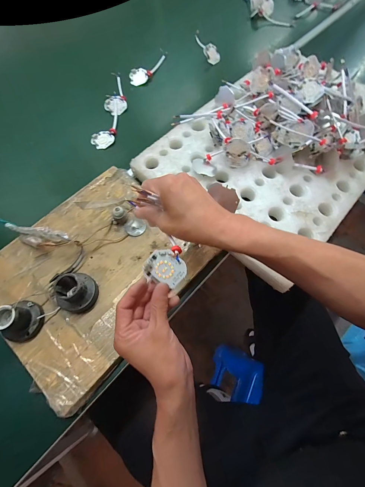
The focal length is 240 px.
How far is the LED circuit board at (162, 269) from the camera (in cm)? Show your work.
Edges: (146, 259), (186, 276)
Physical size ≈ 5.2 cm
Apparent size = √((186 - 146)² + (276 - 259)²) = 43 px
Depth = focal length × physical size / apparent size = 240 × 5.2 / 43 = 29.0 cm
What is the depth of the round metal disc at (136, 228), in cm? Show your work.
Edges: (124, 227), (146, 227)
Physical size ≈ 4.0 cm
Apparent size = 146 - 124 = 22 px
Depth = focal length × physical size / apparent size = 240 × 4.0 / 22 = 43.6 cm
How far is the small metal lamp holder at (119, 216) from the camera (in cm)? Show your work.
Edges: (119, 206), (119, 225)
Physical size ≈ 3.4 cm
Apparent size = 225 - 206 = 19 px
Depth = focal length × physical size / apparent size = 240 × 3.4 / 19 = 42.9 cm
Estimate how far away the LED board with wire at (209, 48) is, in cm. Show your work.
Edges: (197, 30), (216, 64)
Physical size ≈ 11.6 cm
Apparent size = √((216 - 197)² + (64 - 30)²) = 39 px
Depth = focal length × physical size / apparent size = 240 × 11.6 / 39 = 71.4 cm
